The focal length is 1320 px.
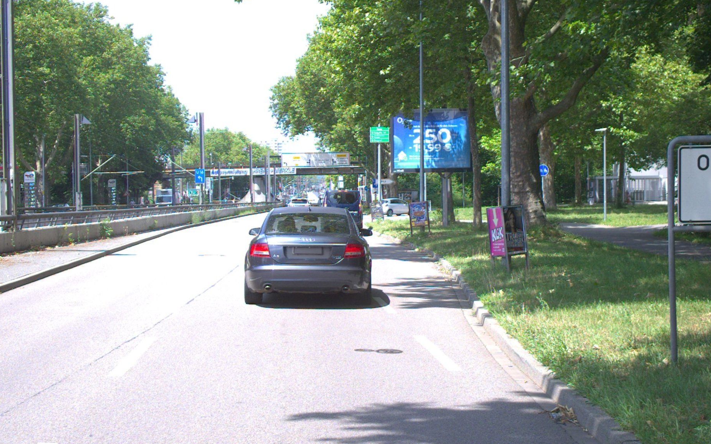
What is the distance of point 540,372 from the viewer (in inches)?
452

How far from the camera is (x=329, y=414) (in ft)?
31.8

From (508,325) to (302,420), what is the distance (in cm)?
653

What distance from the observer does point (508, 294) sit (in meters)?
19.3

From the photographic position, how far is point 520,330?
13947 millimetres

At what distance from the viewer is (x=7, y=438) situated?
8.58m

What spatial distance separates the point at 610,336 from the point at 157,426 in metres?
5.63

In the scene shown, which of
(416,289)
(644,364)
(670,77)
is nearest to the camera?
(644,364)

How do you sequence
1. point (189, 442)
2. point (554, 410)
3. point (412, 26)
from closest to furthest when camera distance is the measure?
point (189, 442)
point (554, 410)
point (412, 26)

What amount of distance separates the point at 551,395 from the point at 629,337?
2504mm

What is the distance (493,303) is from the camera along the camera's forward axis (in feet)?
60.7

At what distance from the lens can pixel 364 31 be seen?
50.0m

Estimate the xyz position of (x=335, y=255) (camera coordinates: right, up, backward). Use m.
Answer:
(-0.28, -0.45, -17.96)

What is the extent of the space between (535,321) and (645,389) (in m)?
5.77

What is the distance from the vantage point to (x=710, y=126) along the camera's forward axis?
49.4m

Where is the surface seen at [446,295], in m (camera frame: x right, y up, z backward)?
(1.51, -1.22, -22.04)

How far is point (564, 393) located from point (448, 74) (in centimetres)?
4661

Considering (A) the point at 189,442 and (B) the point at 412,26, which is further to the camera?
(B) the point at 412,26

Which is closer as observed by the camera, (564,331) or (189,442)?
(189,442)

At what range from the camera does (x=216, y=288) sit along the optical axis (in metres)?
23.2

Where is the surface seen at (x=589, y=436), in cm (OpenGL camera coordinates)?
(159, -144, -898)

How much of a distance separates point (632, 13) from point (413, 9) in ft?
54.3

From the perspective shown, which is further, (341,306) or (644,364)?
(341,306)
